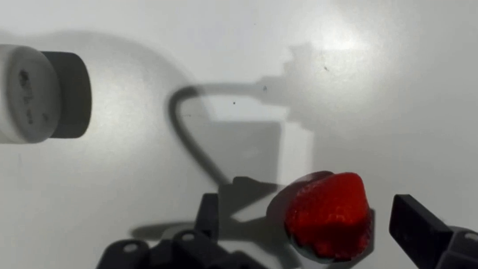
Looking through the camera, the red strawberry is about 6 in away.
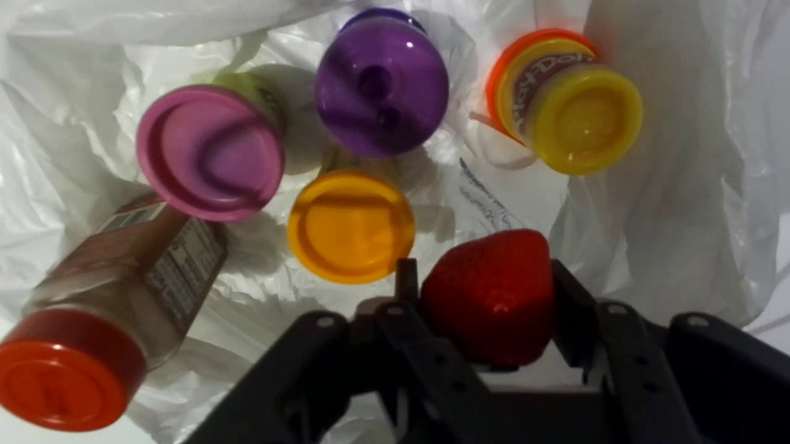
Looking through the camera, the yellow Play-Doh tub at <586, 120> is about 6 in away.
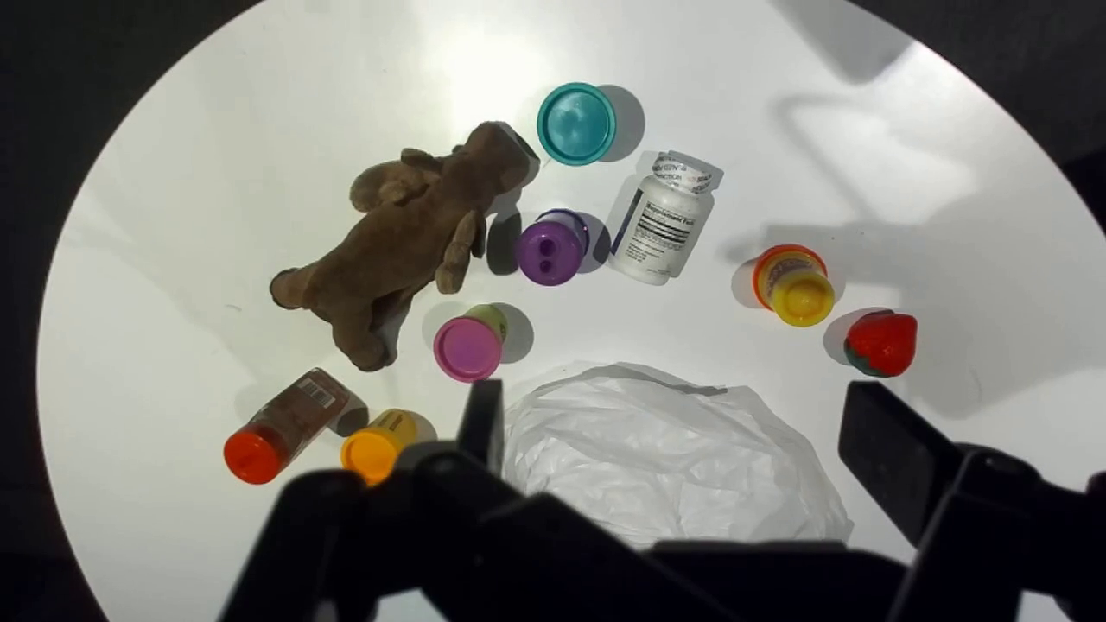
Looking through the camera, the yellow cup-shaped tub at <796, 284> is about 16 in away.
